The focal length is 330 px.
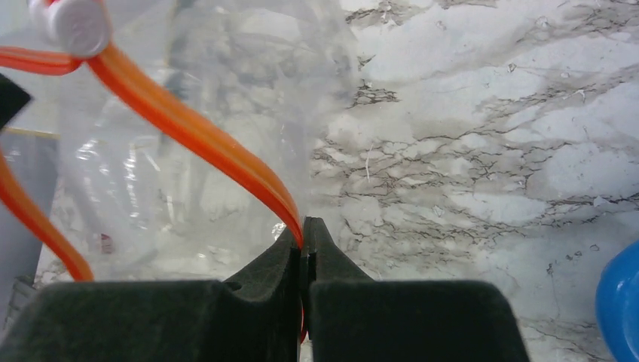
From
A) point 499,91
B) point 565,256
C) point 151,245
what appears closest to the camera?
point 565,256

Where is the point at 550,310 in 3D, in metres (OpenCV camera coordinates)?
(0.186, 0.103, 0.263)

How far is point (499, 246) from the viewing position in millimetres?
282

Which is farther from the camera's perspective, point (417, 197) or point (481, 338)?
point (417, 197)

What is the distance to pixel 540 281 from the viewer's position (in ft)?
0.88

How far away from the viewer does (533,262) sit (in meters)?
0.27

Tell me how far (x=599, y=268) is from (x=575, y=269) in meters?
0.02

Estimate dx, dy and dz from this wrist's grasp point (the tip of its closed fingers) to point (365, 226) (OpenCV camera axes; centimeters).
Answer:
(5.1, 2.5, 18.2)

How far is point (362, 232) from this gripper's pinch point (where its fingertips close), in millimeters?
191

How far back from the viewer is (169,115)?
0.344ft

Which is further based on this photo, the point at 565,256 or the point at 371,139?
the point at 371,139

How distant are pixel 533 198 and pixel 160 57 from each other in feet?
1.52

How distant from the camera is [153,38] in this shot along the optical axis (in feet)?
1.44

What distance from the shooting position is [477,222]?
0.29 meters

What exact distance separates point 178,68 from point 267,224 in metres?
0.26

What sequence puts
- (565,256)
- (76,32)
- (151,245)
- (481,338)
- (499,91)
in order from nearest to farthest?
(481,338) < (76,32) < (565,256) < (499,91) < (151,245)

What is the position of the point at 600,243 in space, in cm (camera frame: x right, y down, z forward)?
(22.0, 4.7, 25.4)

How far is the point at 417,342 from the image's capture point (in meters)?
0.03

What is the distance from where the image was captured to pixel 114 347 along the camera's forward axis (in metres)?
0.03

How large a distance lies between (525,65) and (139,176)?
0.49 m

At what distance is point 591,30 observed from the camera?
10.64 inches

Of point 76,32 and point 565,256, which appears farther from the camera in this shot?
point 565,256

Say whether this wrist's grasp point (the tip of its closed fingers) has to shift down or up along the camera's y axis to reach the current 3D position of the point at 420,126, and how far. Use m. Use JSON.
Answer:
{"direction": "up", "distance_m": 0.074}

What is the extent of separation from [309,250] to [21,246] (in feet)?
2.28

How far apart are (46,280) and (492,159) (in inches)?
26.90

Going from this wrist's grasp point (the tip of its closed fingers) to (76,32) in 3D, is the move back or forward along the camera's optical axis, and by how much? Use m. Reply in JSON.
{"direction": "back", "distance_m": 0.062}

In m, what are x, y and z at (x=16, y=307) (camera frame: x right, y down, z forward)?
(-0.530, 0.215, 0.561)
